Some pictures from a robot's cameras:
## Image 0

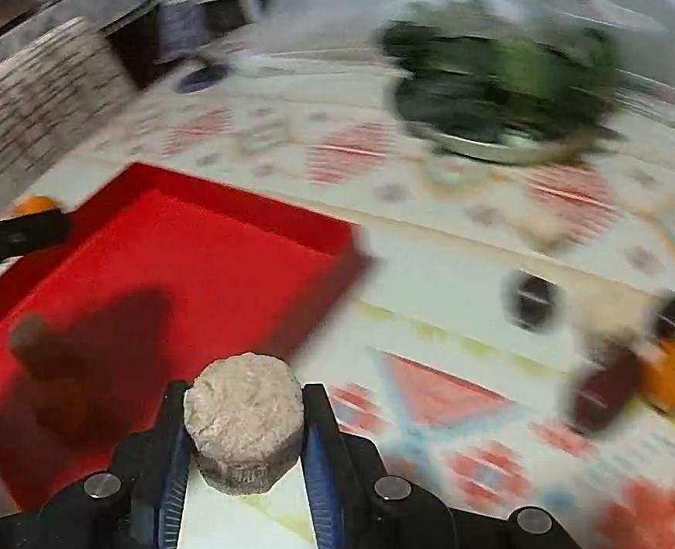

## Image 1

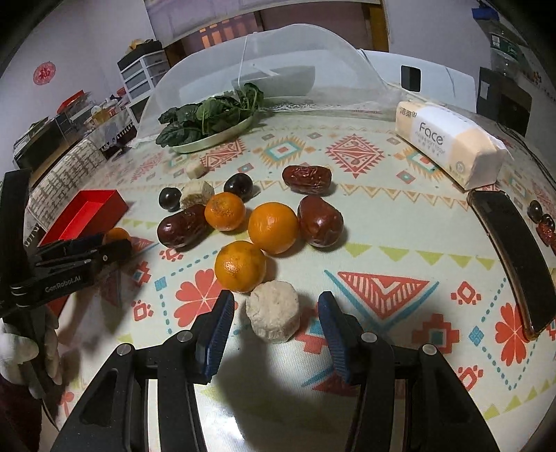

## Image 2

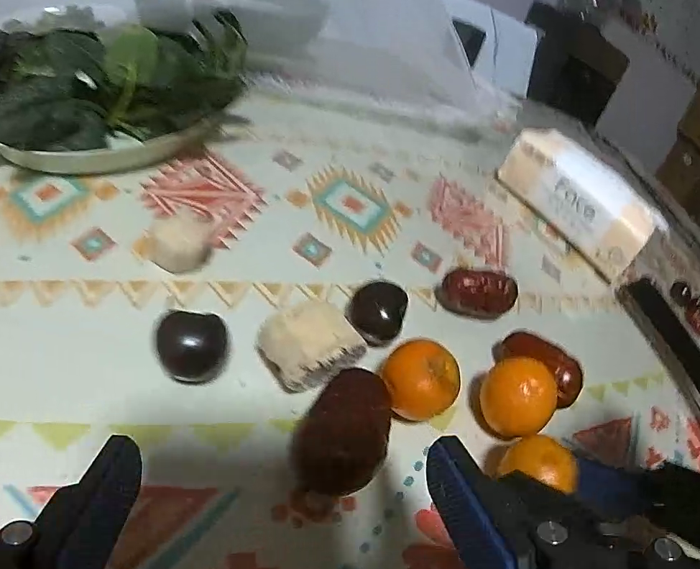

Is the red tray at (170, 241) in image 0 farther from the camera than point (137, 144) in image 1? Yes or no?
No
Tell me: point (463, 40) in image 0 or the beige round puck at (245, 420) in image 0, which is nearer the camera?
The beige round puck at (245, 420) in image 0
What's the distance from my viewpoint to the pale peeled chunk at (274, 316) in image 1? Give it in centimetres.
About 9.6 cm
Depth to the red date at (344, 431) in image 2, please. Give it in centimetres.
About 13.4 cm
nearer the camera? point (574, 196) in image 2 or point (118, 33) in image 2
Point (118, 33) in image 2
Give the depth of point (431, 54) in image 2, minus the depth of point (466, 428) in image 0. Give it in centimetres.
15.9 cm
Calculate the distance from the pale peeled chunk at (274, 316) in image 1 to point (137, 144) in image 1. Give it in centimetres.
About 62.5 cm
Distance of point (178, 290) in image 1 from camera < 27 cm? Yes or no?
Yes
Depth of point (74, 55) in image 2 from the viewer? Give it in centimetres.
About 19.7 cm
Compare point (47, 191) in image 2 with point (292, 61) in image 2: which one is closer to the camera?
Point (47, 191) in image 2
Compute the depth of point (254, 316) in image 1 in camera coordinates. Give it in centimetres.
About 9.8 cm
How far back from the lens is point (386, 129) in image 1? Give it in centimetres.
About 26.1 cm
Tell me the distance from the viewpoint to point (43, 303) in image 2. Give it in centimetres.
About 15.7 cm
